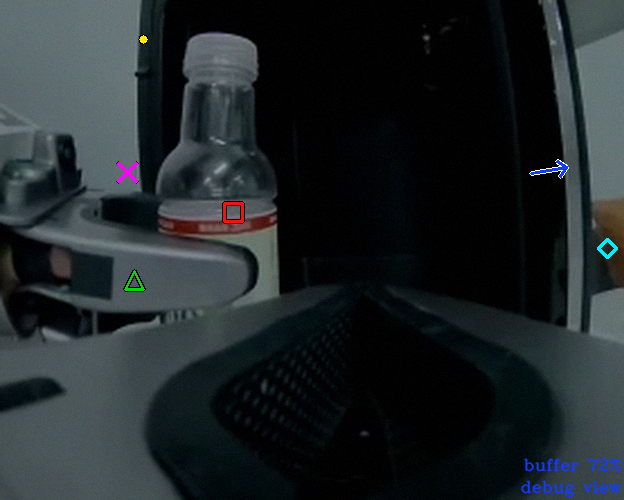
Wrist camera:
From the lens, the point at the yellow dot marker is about 30.5cm away.
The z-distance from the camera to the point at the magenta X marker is 68.1cm.
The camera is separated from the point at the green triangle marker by 14.2cm.
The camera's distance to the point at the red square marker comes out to 16.6cm.
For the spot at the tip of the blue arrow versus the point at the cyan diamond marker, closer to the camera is the spot at the tip of the blue arrow.
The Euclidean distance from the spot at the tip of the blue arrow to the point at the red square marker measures 18.7cm.
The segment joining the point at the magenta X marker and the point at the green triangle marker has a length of 64.5cm.
